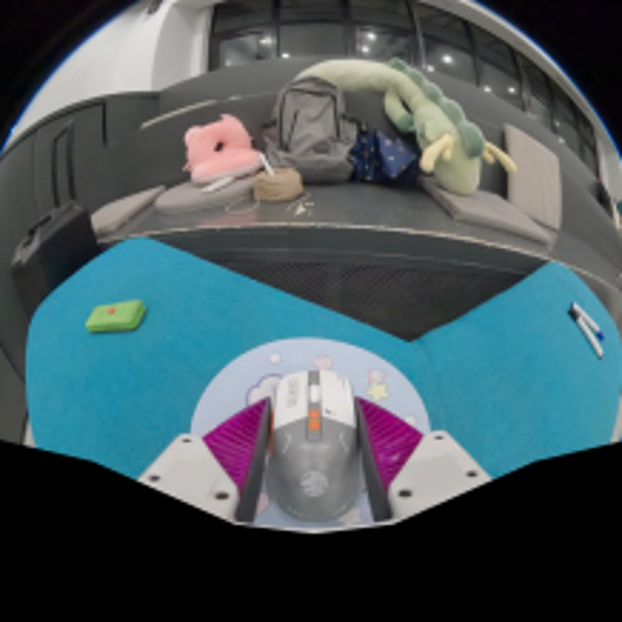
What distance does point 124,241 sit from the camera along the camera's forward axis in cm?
54.7

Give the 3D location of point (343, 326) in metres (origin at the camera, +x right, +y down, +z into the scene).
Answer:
(0.038, 0.018, 0.286)

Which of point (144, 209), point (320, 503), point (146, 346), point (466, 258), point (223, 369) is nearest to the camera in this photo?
point (320, 503)

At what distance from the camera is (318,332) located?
279 millimetres

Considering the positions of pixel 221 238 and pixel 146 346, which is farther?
pixel 221 238

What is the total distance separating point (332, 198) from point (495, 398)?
66.4 cm

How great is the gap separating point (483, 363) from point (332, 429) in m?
0.199

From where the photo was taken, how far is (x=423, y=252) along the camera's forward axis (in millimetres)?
531

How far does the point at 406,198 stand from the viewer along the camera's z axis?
71.8cm

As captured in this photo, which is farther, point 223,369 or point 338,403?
point 223,369

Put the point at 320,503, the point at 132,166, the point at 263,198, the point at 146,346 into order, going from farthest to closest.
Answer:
the point at 132,166 → the point at 263,198 → the point at 146,346 → the point at 320,503

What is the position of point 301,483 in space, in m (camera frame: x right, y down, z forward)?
(-0.006, 0.102, 0.121)

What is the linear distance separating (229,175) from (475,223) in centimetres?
81.6

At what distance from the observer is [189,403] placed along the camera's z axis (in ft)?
0.668

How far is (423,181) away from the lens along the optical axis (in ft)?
2.746

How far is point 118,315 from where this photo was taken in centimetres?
26.4

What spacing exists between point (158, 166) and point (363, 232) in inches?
43.53

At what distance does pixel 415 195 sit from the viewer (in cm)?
75.8

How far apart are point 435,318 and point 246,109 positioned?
1072 mm

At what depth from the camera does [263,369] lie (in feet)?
0.767

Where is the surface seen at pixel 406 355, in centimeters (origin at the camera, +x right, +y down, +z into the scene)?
(10.1, 4.7, 24.9)

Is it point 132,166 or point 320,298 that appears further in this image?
point 132,166

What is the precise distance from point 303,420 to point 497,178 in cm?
133.0
